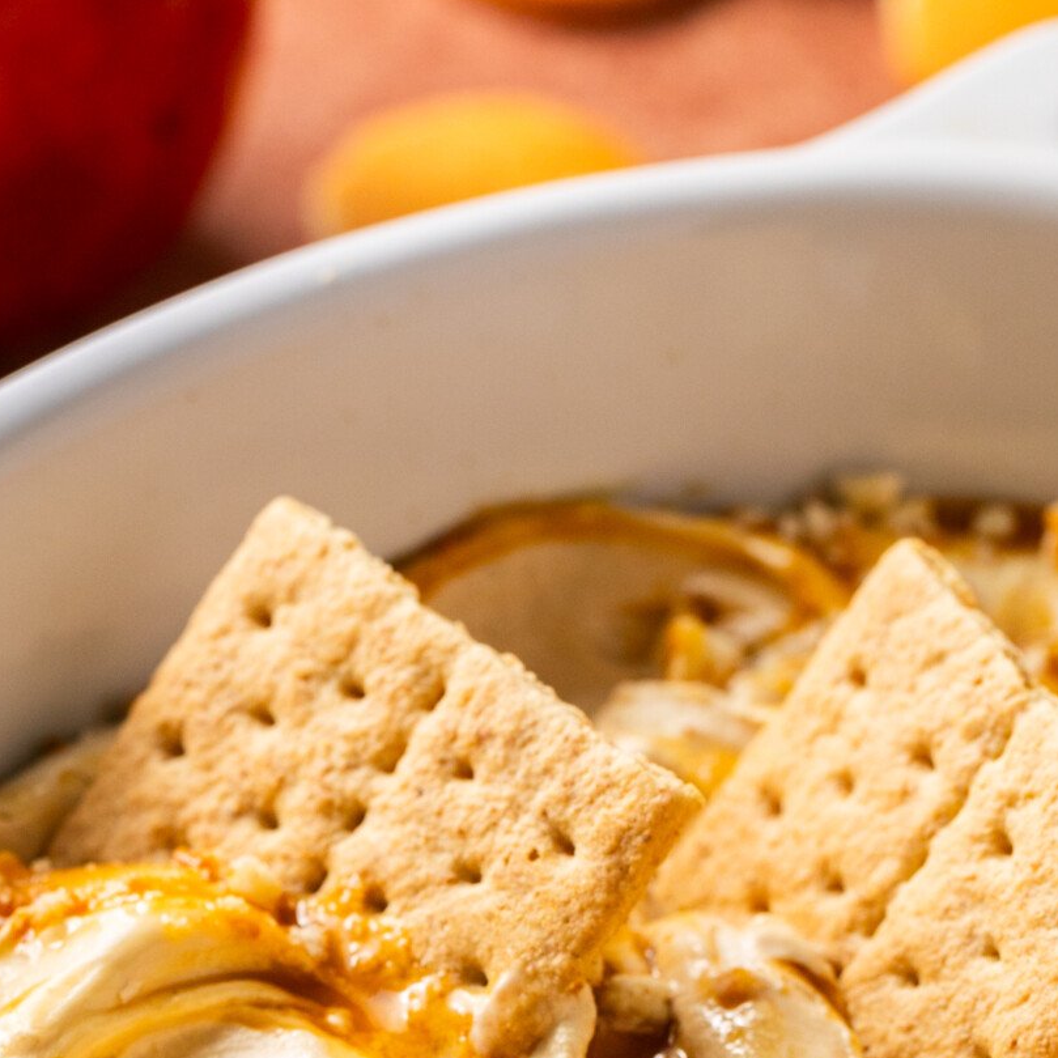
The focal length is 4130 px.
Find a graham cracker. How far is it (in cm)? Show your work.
Position in the image: (381, 768)
Edge pixels: (161, 671), (642, 886)
Size in the image = sqrt((642 - 161)^2 + (886 - 671)^2) = 527 px
True size: about 5.0 cm
Distance from the camera = focal length * true size / size in the image = 4130 * 5.0 / 527 = 39.2 cm
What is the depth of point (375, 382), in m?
0.425
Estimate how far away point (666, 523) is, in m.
0.440
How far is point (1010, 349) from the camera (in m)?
0.435
